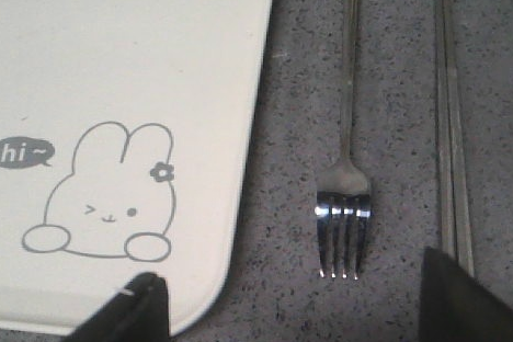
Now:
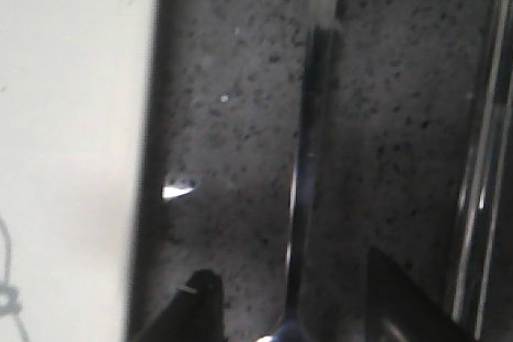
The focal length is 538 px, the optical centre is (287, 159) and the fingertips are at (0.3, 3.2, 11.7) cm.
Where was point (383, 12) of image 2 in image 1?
[380, 39]
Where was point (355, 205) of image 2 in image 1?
[377, 123]
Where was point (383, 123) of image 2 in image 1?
[387, 84]
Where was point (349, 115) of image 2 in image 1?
[368, 80]
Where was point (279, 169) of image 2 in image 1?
[331, 106]
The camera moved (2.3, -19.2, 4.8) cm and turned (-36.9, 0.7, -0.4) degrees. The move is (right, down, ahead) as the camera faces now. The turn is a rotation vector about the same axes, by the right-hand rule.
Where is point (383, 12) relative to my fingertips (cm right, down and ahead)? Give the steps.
Same point in image 1: (380, 39)
Lens distortion: small
With the camera's turn undone = (380, 39) rotated by (36.9, -0.7, 0.4) degrees = (421, -468)
Disparity in y = -468 - 12 = -480 px
Pixels from centre = -468 - 159 = -627 px
Depth = (focal length · move down - pixels from centre · move ahead) / disparity = (538 · (-19.2) - (-627) · 4.8) / (-480) = (-10329.6 - (-3009.6)) / (-480) = -7320 / (-480) = 15.2 cm
Right of the camera = (x - centre x) · depth / focal length = (383 - 287) · 15.2 / 538 = 2.7 cm
Down from the camera = (y - centre y) · depth / focal length = (12 - 159) · 15.2 / 538 = -4.2 cm
From the fingertips = (right, down, depth) - fingertips = (2.7, -4.2, 15.2) - (0.3, 3.2, 11.7) = (2.4, -7.4, 3.5) cm
Is that point where the fingertips would close? no
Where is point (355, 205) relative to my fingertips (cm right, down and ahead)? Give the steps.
Same point in image 1: (377, 123)
Lens distortion: small
With the camera's turn undone = (377, 123) rotated by (36.9, -0.7, 0.4) degrees = (399, -303)
Disparity in y = -303 - 205 = -508 px
Pixels from centre = -303 - 159 = -462 px
Depth = (focal length · move down - pixels from centre · move ahead) / disparity = (538 · (-19.2) - (-462) · 4.8) / (-508) = (-10329.6 - (-2217.6)) / (-508) = -8112 / (-508) = 16.0 cm
Right of the camera = (x - centre x) · depth / focal length = (355 - 287) · 16.0 / 538 = 2.0 cm
Down from the camera = (y - centre y) · depth / focal length = (205 - 159) · 16.0 / 538 = 1.4 cm
From the fingertips = (right, down, depth) - fingertips = (2.0, 1.4, 16.0) - (0.3, 3.2, 11.7) = (1.7, -1.8, 4.3) cm
Is that point where the fingertips would close? no
